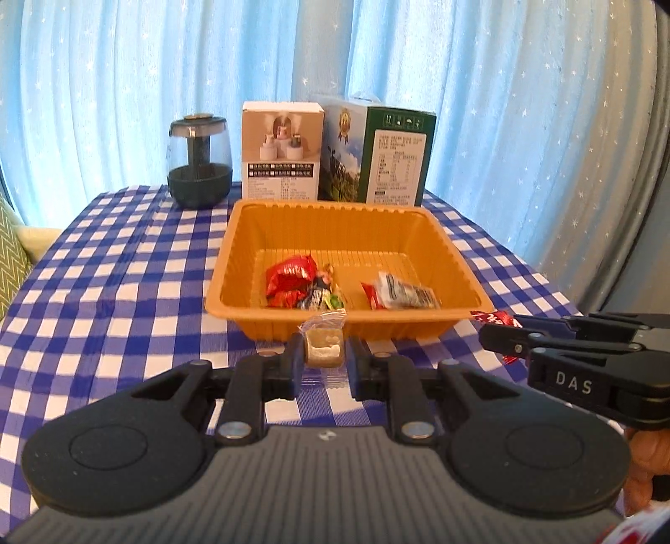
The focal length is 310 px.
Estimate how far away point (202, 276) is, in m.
0.367
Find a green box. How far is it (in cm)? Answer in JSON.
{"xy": [379, 155], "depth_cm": 44.0}
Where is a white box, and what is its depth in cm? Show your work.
Position in the image: (282, 150)
Edge pixels: (241, 150), (321, 151)
Apparent size = sqrt((321 - 241)**2 + (151 - 150)**2) = 80 px
Physical size ~ 13.0 cm
Distance from the camera = focal length * physical size / apparent size = 310 * 13.0 / 80 = 50.4 cm
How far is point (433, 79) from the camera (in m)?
0.629
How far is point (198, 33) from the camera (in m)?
0.565
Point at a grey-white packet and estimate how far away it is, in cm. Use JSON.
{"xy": [404, 291], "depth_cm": 32.0}
